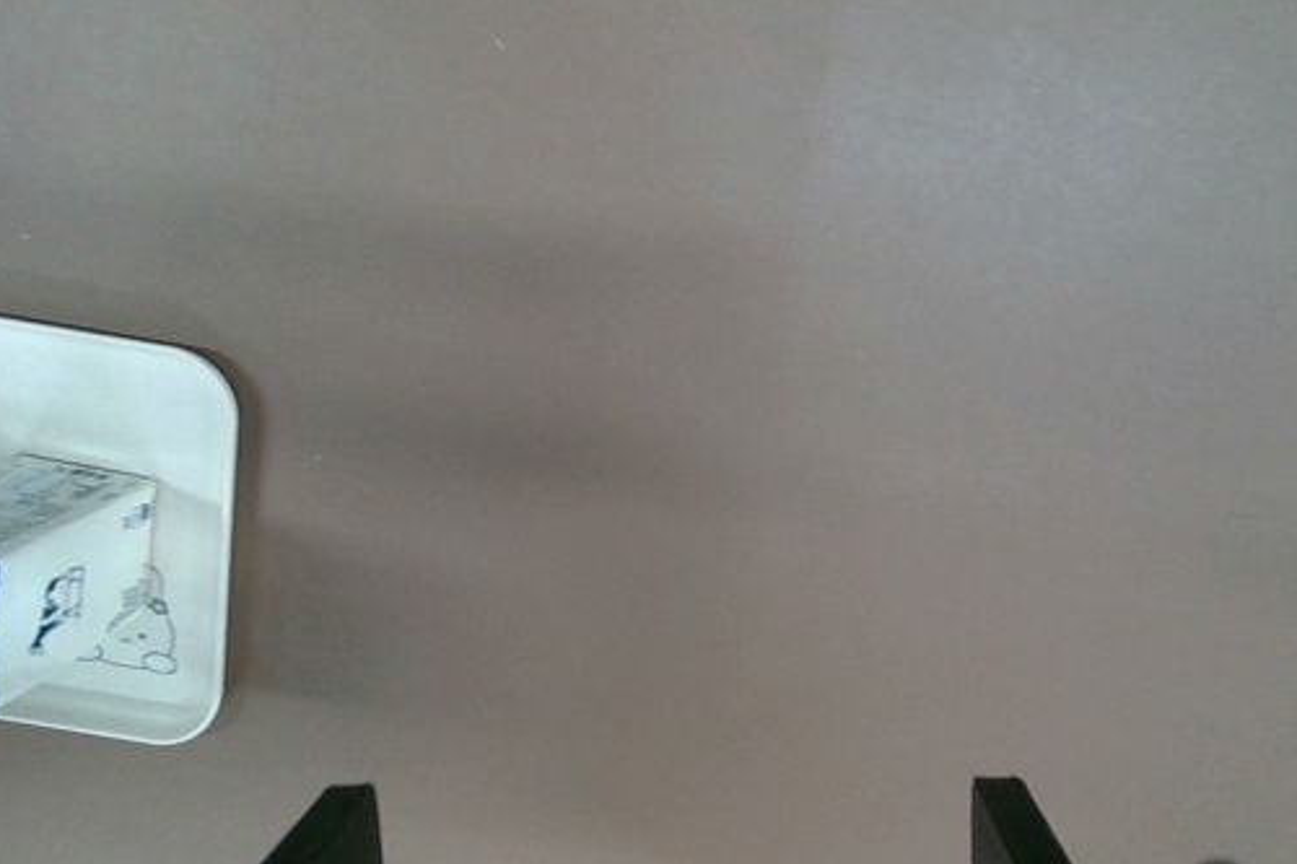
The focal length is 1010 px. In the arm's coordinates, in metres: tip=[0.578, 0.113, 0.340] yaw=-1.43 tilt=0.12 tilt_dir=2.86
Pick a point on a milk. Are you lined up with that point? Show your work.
Milk: at (11, 587)
Going straight down, the gripper lands at: (747, 398)
Gap right in the image ≈ -0.305 m
Gap up in the image ≈ -0.058 m
Image right, in the arm's axes = (cos(yaw), sin(yaw)) = (cos(-1.43), sin(-1.43)) = (0.140, -0.990)
Image up, in the arm's axes = (-sin(yaw), cos(yaw)) = (0.990, 0.140)
Move = gap right * image right + gap up * image up = -0.305 * (0.140, -0.990) + (-0.058) * (0.990, 0.140) = (-0.100, 0.294) m
Goal = tip + move = (0.578, 0.113) + (-0.100, 0.294) = (0.478, 0.407) m
Length of the move = sqrt((-0.100)^2 + 0.294^2) = 0.311 m
Lined up (within 0.02 m)? 0.311 >= 0.02, so no
